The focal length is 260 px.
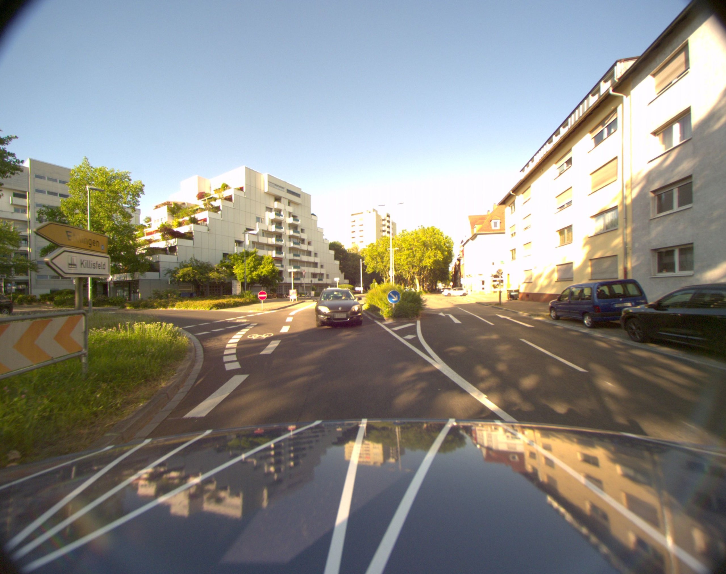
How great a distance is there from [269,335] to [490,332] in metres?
7.90

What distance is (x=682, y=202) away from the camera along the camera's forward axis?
12650mm

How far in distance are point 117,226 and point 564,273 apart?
1946 inches

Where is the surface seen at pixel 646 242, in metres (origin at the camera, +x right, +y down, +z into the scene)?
(13.70, -2.13, 12.46)

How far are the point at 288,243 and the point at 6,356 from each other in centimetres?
5945

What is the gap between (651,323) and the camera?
6660mm

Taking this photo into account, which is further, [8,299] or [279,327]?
[8,299]

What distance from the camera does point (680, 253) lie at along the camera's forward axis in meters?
11.3

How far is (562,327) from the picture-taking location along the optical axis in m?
10.9

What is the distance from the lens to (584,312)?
997 centimetres

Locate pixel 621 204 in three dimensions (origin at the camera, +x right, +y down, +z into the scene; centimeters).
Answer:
(1410, -450, 1410)

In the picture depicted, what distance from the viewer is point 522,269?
91.2ft

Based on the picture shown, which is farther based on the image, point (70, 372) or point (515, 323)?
point (515, 323)

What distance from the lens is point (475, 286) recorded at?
52820 millimetres

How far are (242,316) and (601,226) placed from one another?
73.1 feet

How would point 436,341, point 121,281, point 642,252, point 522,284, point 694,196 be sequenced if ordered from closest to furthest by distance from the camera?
point 436,341
point 694,196
point 642,252
point 522,284
point 121,281

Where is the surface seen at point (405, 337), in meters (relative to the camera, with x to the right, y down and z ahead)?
(1.32, 1.59, 8.14)

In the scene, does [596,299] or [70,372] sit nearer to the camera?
[70,372]

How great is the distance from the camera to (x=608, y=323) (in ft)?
30.1

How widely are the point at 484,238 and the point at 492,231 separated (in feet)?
5.65

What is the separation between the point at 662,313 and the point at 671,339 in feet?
2.19

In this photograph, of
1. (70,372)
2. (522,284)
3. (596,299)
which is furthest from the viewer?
(522,284)

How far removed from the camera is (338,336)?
28.1ft
